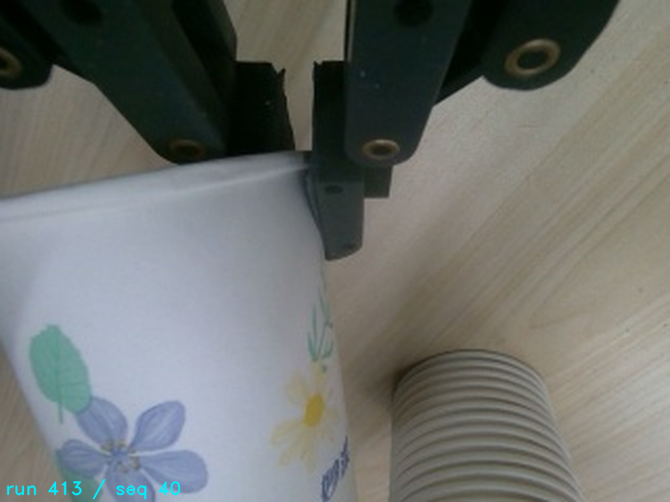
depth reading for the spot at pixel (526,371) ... 0.19 meters.
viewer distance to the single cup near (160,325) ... 0.07 meters.
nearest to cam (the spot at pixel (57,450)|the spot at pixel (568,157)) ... The spot at pixel (57,450).
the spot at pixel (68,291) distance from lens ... 0.07 meters.
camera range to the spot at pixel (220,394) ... 0.07 meters.
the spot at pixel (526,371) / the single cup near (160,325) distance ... 0.17 meters.
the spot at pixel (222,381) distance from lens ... 0.07 meters.
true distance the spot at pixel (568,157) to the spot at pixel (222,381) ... 0.13 meters.
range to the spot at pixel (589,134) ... 0.14 meters.
